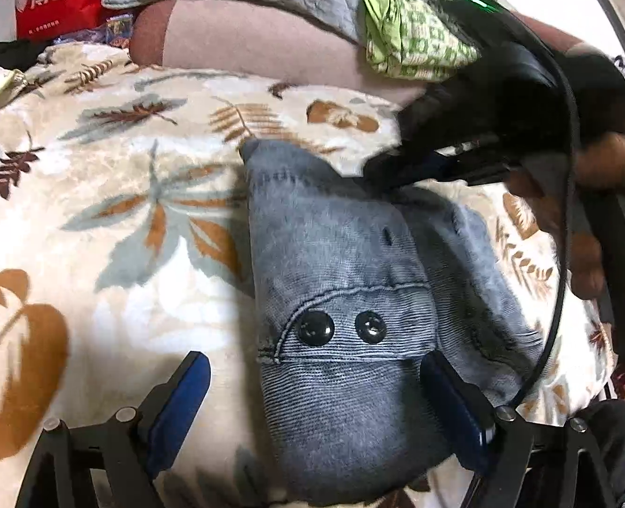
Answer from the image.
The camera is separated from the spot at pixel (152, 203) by 19.0 cm.
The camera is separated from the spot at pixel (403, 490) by 11.6 cm.
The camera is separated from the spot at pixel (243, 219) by 21.1 cm.
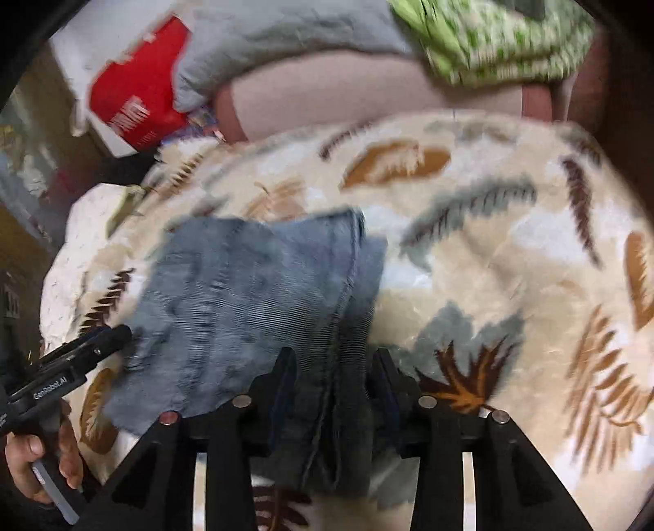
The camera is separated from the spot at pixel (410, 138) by 32.1 cm.
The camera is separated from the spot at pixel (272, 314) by 15.6 cm.
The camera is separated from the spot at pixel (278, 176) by 33.3 cm.
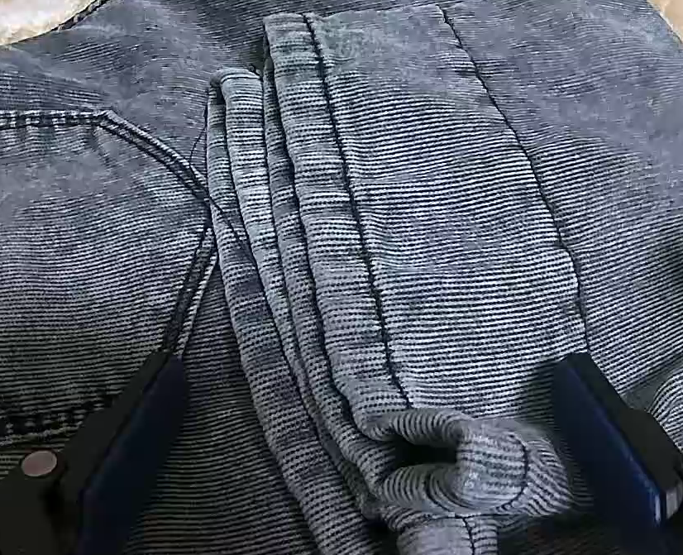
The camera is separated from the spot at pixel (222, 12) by 16.8 cm.
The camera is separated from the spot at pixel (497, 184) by 13.1 cm.
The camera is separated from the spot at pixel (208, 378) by 11.5 cm.
